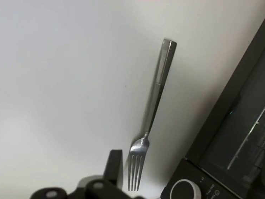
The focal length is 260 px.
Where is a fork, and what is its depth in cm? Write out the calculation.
Location: (154, 107)
Edges: (128, 189), (168, 39)
Size in pixels = sqrt((168 - 128)^2 + (189 - 39)^2) = 155 px
Real size: about 21.5 cm
Depth = focal length * real size / size in pixels = 260 * 21.5 / 155 = 36.1 cm
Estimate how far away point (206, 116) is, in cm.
39.6
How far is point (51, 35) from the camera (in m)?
0.272
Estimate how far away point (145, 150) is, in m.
0.371
